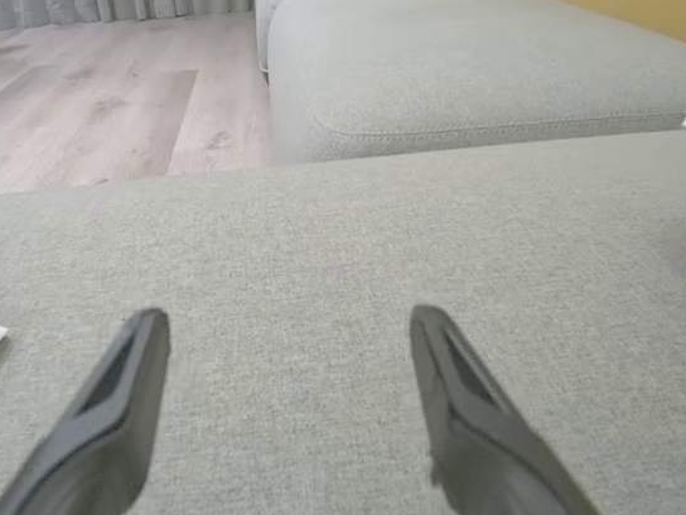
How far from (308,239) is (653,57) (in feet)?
2.031

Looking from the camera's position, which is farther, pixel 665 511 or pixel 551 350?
pixel 551 350

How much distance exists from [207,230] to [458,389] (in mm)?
267

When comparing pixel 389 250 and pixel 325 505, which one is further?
pixel 389 250

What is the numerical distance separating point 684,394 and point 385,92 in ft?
1.678

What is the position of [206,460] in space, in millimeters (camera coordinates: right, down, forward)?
(-45, 67, 198)

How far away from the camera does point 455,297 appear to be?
0.886 feet

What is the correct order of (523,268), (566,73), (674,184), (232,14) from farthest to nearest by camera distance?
(232,14) > (566,73) > (674,184) > (523,268)

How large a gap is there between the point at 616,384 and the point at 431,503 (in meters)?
0.086

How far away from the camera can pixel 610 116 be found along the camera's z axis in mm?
641

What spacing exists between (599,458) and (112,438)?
17.2 cm

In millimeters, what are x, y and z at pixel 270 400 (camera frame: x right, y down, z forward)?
(-26, 52, 220)

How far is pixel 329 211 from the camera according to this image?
1.158 feet

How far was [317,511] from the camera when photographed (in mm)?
182

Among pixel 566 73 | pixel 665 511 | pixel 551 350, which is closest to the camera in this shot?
pixel 665 511

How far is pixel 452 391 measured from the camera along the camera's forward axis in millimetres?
85

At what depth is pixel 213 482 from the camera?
190 millimetres

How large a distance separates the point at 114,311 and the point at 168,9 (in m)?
3.590

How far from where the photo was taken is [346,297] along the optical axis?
0.272m

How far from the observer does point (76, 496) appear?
0.066 m

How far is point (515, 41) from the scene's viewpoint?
31.27 inches

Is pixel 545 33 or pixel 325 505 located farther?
pixel 545 33

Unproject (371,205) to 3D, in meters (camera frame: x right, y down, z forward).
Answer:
(0.016, -0.029, 0.357)
